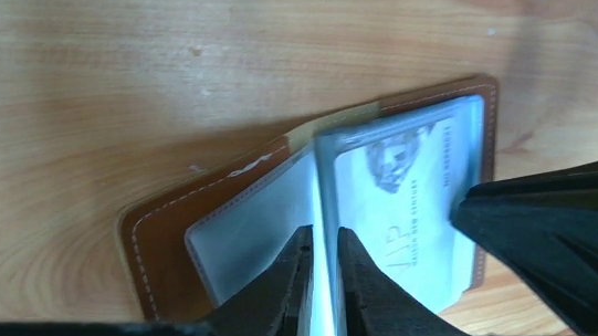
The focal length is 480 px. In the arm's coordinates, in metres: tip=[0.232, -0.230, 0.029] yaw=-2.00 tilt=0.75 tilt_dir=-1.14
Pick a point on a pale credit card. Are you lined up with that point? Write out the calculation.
Pale credit card: at (399, 200)
Spot straight below the gripper: (295, 215)
Offset right in the image ≈ 0.038 m
Offset up in the image ≈ 0.001 m
Image right, in the arm's axes = (cos(yaw), sin(yaw)) = (cos(-2.00), sin(-2.00)) = (-0.416, -0.909)
Image up, in the arm's axes = (-sin(yaw), cos(yaw)) = (0.909, -0.416)
Move = offset right × image right + offset up × image up = 0.038 × (-0.416, -0.909) + 0.001 × (0.909, -0.416) = (-0.015, -0.035) m
Goal = tip + move = (0.232, -0.230) + (-0.015, -0.035) = (0.217, -0.265) m
Distance to move = √((-0.015)² + (-0.035)²) = 0.038 m
Lined up (within 0.02 m)? 0.038 ≥ 0.02, so no
